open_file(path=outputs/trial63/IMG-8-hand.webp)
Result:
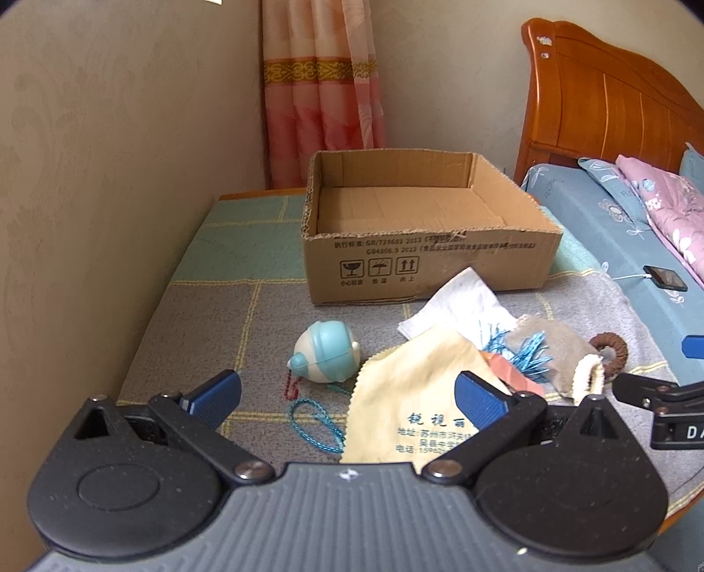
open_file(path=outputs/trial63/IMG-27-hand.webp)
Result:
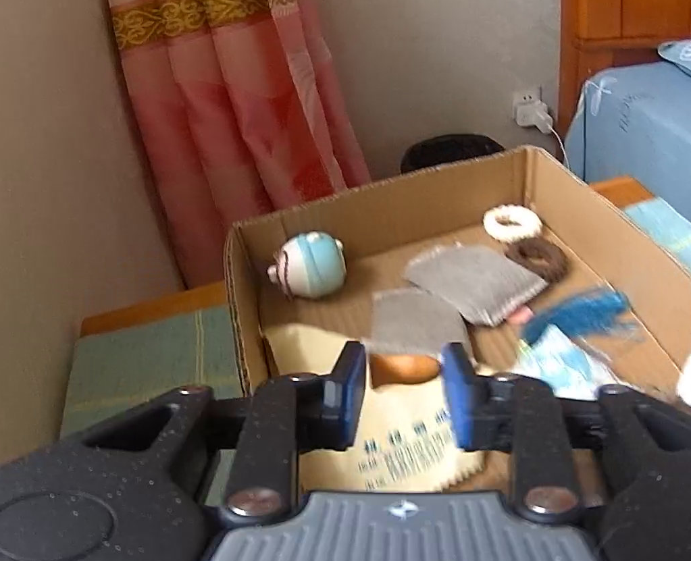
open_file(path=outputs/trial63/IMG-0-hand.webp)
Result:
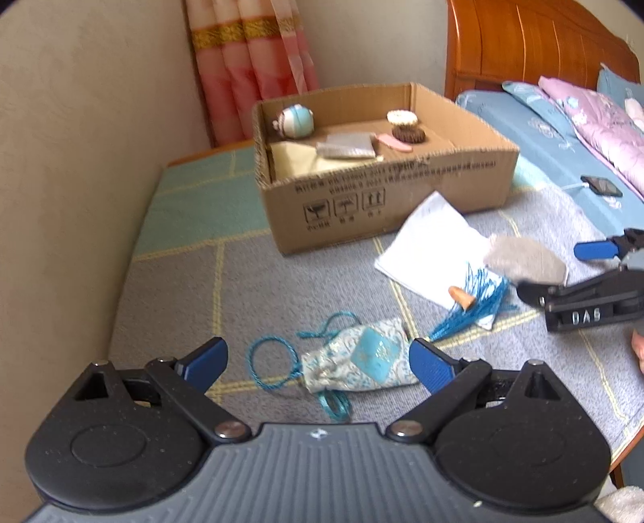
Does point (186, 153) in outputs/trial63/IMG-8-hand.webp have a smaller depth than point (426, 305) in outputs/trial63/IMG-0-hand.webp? no
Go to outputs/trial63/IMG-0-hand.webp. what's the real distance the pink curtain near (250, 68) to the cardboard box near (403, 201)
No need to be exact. 668 mm
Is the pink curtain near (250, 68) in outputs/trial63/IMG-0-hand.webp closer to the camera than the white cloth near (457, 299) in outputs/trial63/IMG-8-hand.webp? no
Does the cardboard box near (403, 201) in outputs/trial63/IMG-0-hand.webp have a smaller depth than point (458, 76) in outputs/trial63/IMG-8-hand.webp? yes
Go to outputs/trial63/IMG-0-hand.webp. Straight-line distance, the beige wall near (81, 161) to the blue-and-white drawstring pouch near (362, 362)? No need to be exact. 320 mm
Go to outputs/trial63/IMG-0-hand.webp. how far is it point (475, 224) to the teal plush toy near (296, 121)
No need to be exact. 261 mm
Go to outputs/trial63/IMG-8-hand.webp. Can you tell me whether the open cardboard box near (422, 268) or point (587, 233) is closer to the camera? the open cardboard box near (422, 268)
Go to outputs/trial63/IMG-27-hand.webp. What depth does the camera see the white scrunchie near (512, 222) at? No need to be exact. 395 mm
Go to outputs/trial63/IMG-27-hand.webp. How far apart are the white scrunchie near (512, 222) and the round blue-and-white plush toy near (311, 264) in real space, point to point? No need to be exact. 171 mm
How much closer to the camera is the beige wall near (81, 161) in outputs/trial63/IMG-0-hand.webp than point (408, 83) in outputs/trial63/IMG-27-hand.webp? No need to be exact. 913 mm
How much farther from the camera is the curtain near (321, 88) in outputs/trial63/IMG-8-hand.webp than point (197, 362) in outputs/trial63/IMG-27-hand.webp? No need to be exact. 352 mm
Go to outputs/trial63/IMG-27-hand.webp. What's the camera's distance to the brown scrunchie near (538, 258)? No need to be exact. 351 mm
